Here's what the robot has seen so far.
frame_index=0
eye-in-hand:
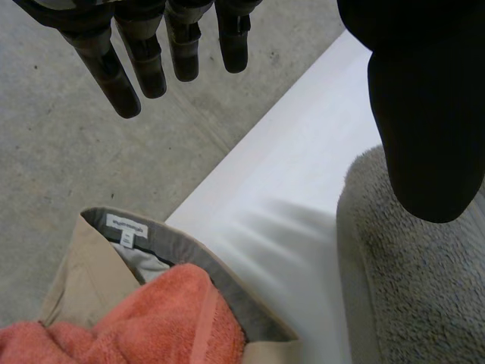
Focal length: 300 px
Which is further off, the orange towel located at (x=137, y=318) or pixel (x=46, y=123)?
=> pixel (x=46, y=123)
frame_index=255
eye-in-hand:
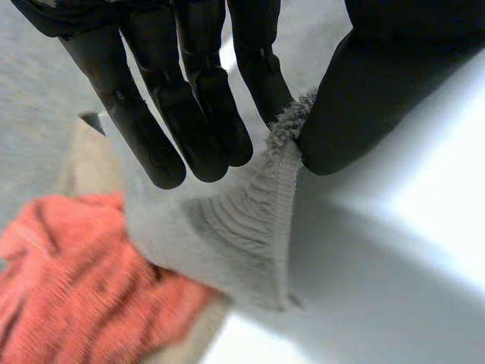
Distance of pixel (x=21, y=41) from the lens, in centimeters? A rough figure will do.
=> about 48 centimetres
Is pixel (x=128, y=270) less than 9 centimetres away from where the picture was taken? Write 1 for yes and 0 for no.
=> 0
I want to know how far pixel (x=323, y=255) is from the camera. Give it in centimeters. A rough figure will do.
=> about 18 centimetres
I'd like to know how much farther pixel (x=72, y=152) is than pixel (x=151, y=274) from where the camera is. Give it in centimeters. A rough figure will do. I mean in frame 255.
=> about 21 centimetres
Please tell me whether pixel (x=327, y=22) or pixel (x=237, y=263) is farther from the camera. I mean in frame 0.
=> pixel (x=327, y=22)
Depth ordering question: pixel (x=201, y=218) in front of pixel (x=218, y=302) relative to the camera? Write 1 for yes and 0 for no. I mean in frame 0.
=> 0
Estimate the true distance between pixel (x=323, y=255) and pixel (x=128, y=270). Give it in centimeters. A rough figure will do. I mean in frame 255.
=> about 13 centimetres
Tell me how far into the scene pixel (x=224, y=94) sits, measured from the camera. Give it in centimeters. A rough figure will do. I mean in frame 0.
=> about 58 centimetres
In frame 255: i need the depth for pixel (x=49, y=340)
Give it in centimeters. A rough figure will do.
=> about 18 centimetres
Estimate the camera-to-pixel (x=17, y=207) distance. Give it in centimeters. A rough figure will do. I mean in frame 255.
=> about 54 centimetres
